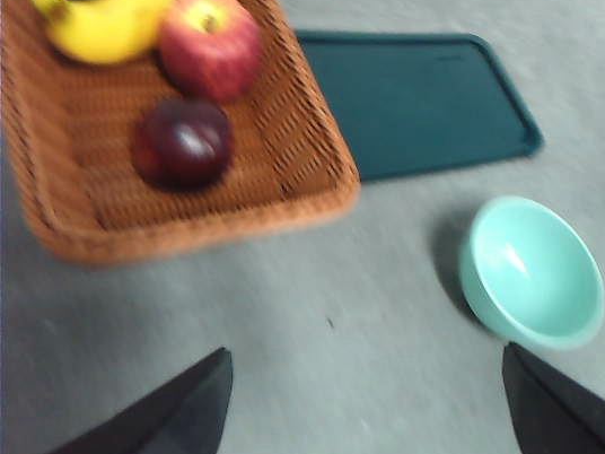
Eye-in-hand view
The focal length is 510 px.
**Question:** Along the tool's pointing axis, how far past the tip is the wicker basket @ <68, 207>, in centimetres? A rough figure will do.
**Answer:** 17

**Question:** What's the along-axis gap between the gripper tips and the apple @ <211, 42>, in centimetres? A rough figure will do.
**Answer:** 26

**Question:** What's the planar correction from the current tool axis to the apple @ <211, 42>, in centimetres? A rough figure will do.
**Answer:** 11 left; 7 up

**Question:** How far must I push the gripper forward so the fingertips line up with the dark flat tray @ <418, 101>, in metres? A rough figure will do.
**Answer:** 0.42

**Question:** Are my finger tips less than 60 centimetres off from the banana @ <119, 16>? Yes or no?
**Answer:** yes

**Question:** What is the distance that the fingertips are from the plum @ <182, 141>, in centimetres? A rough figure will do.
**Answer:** 23

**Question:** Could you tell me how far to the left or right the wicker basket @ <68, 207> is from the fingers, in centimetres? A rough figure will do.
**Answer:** 17 left

